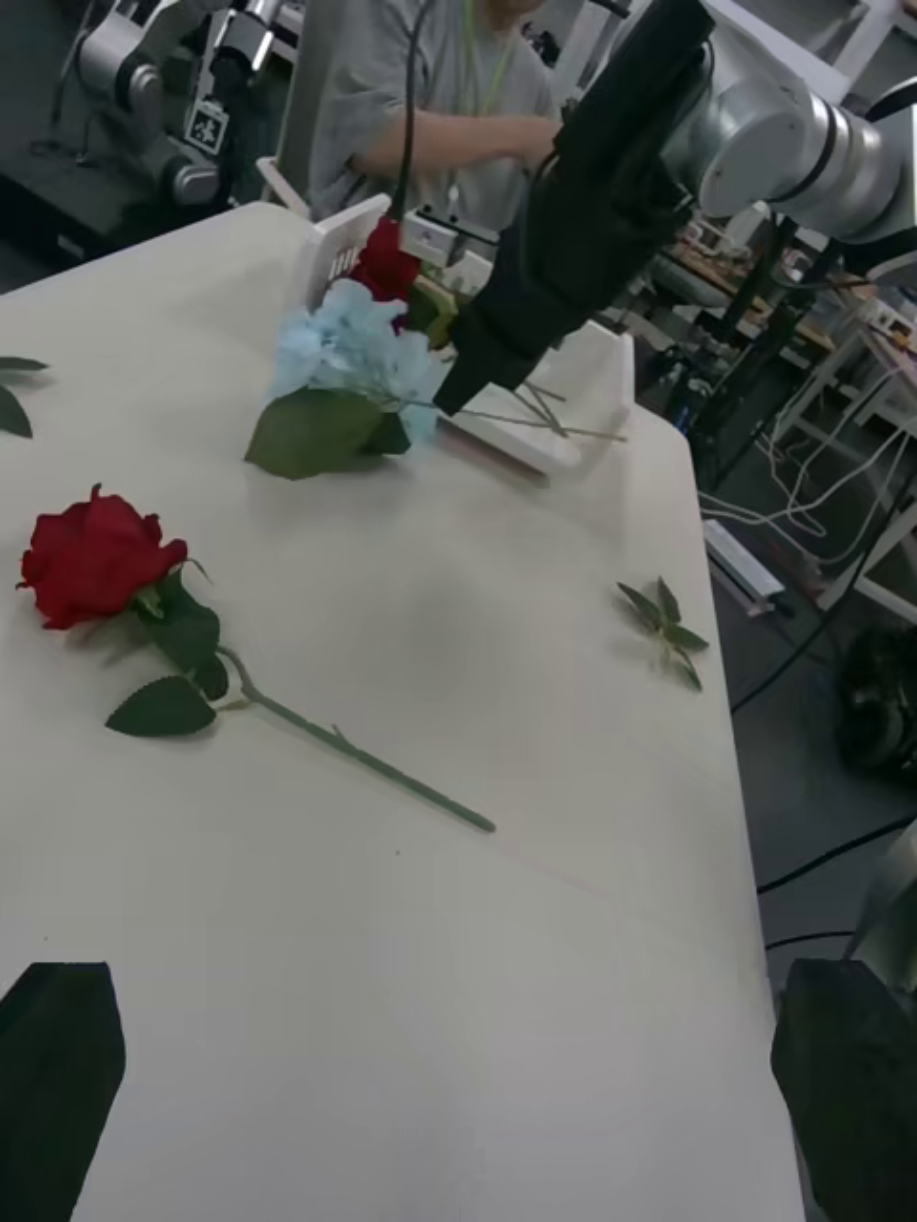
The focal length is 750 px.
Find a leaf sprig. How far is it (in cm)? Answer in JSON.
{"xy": [663, 617], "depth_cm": 73.0}
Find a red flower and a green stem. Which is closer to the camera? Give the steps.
Red flower: at (96, 558), depth ~ 40.0 cm
Green stem: at (335, 739), depth ~ 45.4 cm
Compare the depths: 40.0 < 45.4
Answer: red flower
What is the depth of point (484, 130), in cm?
123.8
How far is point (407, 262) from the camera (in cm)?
77.8
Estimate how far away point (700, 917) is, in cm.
48.7
